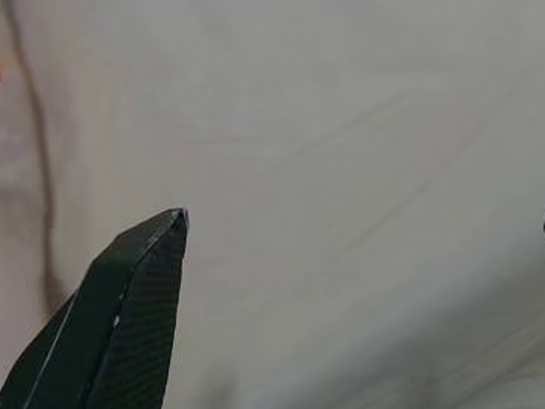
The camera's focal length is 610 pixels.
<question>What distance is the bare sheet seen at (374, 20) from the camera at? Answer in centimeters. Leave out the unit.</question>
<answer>28.6</answer>
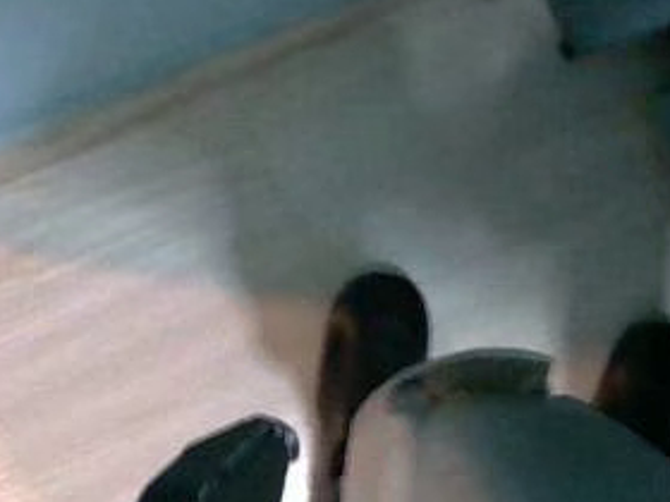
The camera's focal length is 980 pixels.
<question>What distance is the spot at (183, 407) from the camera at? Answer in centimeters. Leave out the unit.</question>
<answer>67.5</answer>
